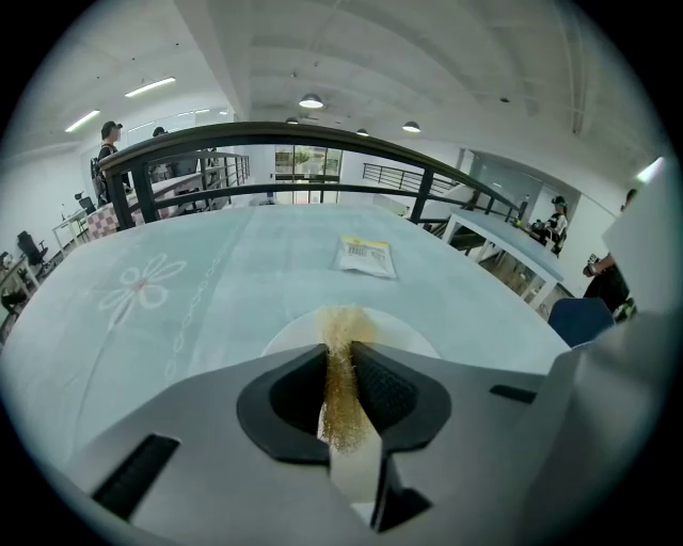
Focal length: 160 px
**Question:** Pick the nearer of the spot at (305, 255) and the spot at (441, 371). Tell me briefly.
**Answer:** The spot at (441, 371) is closer to the camera.

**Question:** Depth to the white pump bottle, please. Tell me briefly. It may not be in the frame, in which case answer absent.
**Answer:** absent

